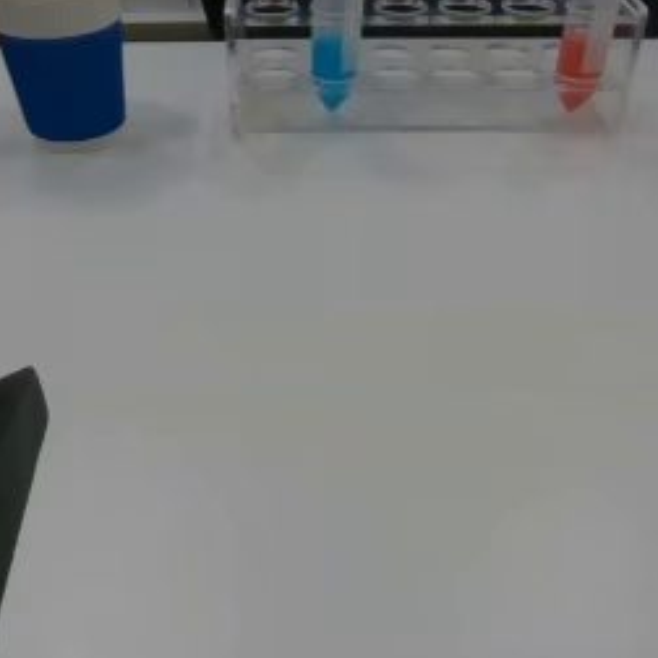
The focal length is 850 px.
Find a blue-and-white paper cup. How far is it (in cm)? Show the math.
Pixel: (53, 3)
Endpoints: (4, 55), (121, 51)
Size in pixels = √((121 - 4)² + (55 - 51)²) = 117 px
Actual size ≈ 6.3 cm
Depth = focal length × actual size / size in pixels = 850 × 6.3 / 117 = 45.8 cm
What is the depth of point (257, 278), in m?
0.402
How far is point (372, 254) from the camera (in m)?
0.418
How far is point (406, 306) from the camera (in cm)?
38.5
